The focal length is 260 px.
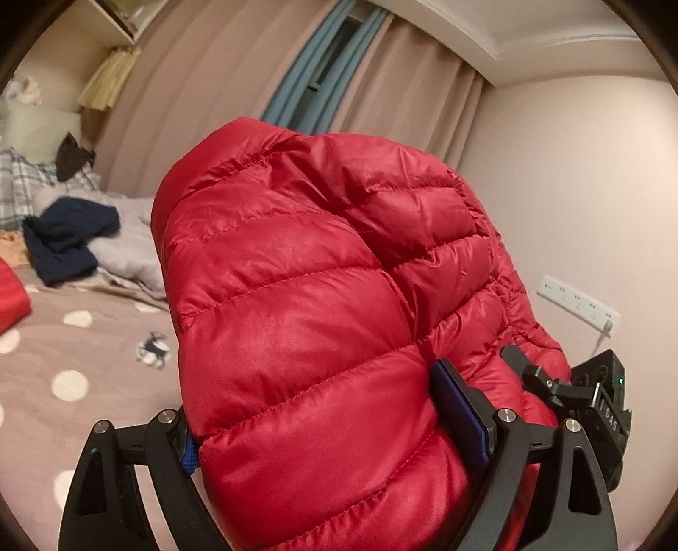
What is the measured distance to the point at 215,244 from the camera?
9.2cm

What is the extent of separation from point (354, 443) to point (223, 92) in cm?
169.4

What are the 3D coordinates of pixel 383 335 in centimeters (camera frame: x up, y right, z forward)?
(-1.6, 1.6, 9.3)

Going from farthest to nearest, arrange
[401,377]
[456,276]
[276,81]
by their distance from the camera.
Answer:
[276,81] > [456,276] > [401,377]

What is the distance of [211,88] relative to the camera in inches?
41.02

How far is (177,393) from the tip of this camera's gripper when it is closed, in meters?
0.36

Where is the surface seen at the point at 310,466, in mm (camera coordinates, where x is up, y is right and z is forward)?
(-50, -8, 62)

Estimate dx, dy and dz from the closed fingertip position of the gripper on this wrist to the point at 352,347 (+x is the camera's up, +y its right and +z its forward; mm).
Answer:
(16, 5, -47)

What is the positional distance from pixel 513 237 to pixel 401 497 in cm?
133.2

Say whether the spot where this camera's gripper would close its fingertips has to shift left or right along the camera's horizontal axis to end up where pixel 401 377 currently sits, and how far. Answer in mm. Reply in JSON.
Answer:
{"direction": "right", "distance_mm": 23}

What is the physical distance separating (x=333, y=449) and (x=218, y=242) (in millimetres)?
83

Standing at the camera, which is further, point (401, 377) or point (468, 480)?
point (401, 377)

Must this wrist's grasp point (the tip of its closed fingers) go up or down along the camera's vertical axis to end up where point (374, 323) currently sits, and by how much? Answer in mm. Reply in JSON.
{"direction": "up", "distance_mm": 23}

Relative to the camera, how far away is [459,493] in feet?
0.19

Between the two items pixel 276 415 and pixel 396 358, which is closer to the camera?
pixel 276 415

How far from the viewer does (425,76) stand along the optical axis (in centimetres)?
129.4

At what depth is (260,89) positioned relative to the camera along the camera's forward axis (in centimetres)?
112.7

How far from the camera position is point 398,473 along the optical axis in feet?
0.22

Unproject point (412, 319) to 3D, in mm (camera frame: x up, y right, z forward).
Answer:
(-12, 31, 108)

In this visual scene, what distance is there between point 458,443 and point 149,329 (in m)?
0.57

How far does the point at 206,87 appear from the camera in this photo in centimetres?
102.7

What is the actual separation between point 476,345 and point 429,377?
0.03 meters

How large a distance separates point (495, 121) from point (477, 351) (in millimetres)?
1878

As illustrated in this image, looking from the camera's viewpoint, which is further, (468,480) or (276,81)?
(276,81)

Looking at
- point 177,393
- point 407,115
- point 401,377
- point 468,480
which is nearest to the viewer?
point 468,480

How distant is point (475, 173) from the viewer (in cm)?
137.0

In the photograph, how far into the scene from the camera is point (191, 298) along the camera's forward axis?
0.08 m
